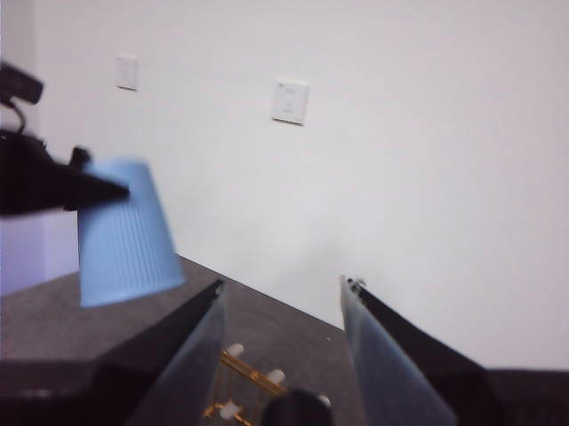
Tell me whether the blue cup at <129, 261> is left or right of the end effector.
left

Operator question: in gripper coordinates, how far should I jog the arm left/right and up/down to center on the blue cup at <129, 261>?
left 5.2 in, down 3.3 in

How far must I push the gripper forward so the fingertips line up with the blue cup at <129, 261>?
7.0 in

